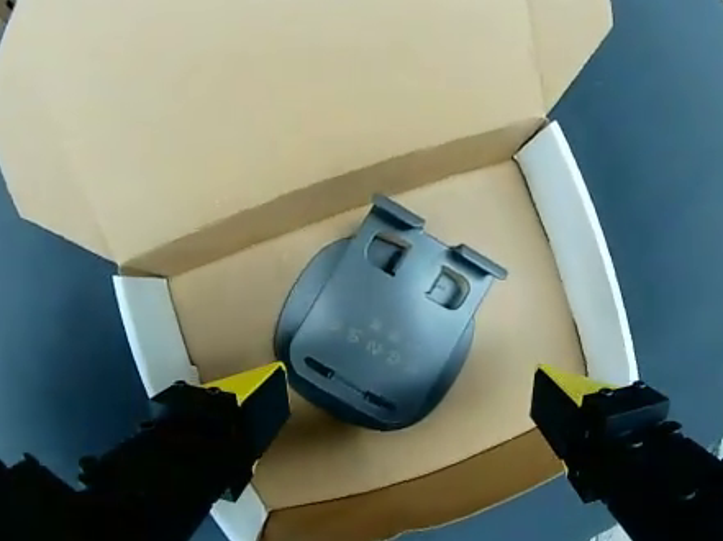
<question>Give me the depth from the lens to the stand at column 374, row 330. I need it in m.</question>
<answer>0.129 metres</answer>
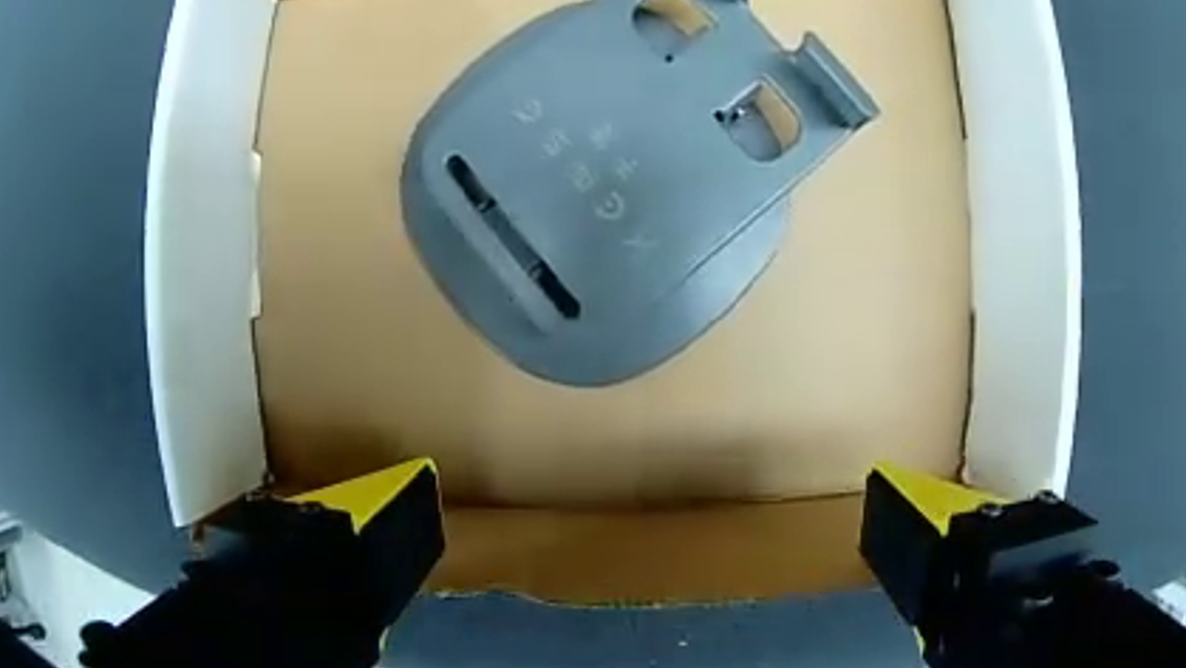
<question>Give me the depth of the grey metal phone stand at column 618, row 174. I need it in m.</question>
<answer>0.116 metres</answer>
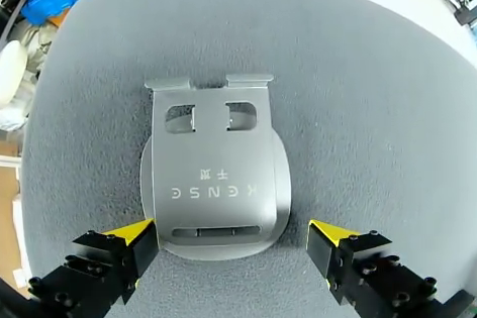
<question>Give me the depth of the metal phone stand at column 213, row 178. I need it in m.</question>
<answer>0.097 metres</answer>
